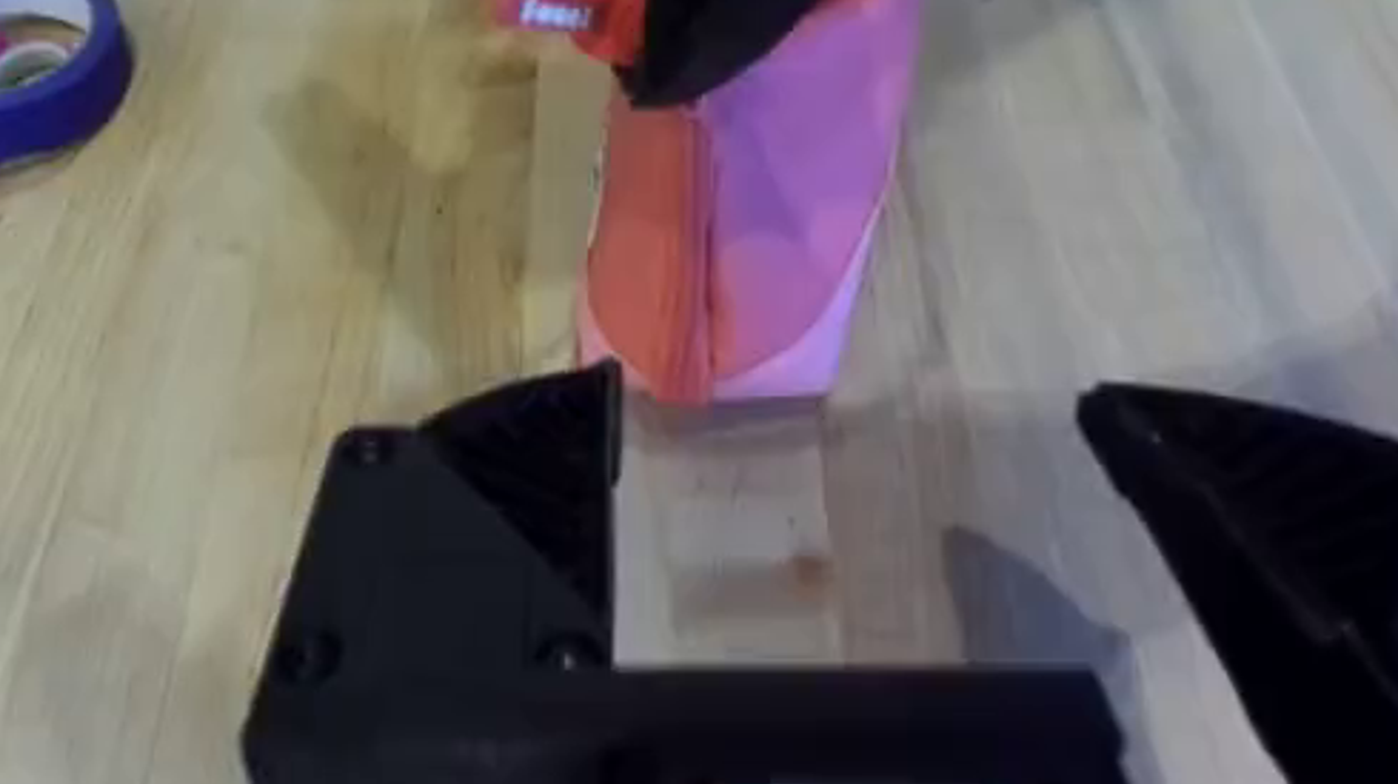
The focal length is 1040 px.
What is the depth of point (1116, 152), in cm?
37.2
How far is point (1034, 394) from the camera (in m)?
0.320
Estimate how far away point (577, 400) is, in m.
0.172
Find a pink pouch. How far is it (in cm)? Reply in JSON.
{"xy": [751, 175], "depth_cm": 26.1}
